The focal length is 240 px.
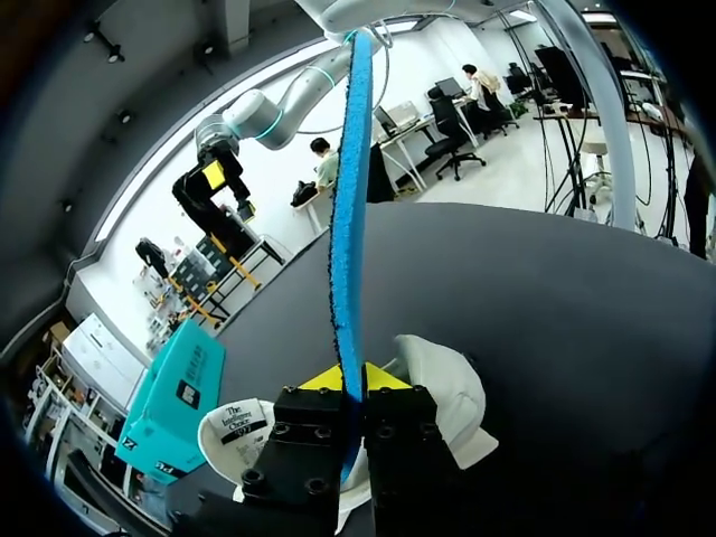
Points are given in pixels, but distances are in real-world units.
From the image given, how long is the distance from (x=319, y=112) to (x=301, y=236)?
1788 millimetres

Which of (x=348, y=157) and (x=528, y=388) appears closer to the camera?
(x=348, y=157)

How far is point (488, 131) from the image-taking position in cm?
299.4

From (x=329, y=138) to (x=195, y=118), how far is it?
1.846m

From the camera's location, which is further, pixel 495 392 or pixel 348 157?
pixel 495 392

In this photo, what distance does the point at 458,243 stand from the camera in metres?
0.357

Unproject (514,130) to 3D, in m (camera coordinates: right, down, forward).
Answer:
(2.587, -2.359, 2.675)

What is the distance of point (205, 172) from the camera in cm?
25.6

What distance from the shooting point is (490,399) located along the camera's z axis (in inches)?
6.36

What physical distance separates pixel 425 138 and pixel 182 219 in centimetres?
375.4

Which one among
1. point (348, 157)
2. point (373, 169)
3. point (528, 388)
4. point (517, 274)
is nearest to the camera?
point (348, 157)

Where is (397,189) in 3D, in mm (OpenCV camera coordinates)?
(622, -1261, 3319)

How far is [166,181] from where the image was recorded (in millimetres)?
2229

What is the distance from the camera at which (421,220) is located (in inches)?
19.34

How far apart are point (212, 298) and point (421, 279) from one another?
3227 millimetres

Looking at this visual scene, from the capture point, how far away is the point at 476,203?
1.893 metres

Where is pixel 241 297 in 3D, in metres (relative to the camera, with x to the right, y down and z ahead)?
(-1.581, 0.310, 2.982)

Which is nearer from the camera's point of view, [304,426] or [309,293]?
[304,426]

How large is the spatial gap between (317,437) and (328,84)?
690 millimetres

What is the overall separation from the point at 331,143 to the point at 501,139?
2.586m

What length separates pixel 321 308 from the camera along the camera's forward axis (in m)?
0.469

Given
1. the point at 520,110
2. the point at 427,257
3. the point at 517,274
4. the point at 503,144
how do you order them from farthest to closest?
the point at 520,110 → the point at 503,144 → the point at 427,257 → the point at 517,274

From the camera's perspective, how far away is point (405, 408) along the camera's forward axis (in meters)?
0.073
